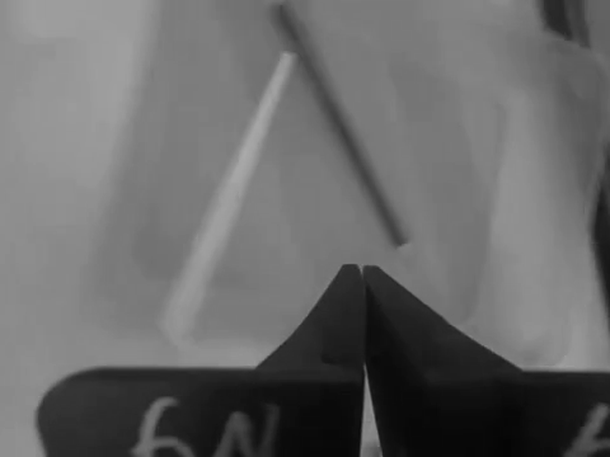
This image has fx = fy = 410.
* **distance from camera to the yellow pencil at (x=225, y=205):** 23 cm
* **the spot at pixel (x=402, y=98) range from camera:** 26 cm
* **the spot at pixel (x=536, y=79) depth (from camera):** 30 cm
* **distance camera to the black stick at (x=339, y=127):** 25 cm
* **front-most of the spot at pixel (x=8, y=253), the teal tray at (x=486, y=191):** The spot at pixel (x=8, y=253)
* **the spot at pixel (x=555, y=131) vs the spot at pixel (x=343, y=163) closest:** The spot at pixel (x=343, y=163)
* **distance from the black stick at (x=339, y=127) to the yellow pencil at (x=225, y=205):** 8 cm
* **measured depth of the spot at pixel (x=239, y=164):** 23 cm
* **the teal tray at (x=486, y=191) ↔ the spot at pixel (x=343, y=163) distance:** 11 cm
